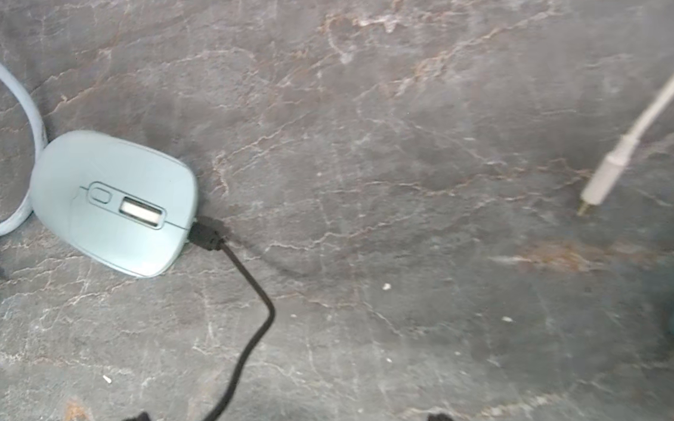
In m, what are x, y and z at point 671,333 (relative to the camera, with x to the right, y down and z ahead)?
(0.114, 0.040, 0.155)

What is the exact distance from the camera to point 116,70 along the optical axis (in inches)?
9.19

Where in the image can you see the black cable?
(241,368)

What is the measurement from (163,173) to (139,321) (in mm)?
74

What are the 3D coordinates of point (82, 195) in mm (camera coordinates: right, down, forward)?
(-121, -7, 176)

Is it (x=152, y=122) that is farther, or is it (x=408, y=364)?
(x=152, y=122)

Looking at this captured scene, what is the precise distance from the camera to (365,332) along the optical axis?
6.92 inches

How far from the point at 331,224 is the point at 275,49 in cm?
9.5

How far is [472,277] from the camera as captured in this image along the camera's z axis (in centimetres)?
17.2

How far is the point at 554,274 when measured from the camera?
0.547ft

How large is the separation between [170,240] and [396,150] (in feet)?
0.37

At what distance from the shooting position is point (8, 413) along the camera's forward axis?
0.668ft

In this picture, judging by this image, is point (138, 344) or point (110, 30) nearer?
point (138, 344)

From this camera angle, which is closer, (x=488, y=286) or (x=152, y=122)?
(x=488, y=286)

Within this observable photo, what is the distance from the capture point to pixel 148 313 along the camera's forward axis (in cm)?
19.8

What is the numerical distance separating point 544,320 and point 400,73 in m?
0.12

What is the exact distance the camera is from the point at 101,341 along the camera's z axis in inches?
7.88

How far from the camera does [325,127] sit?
198 millimetres
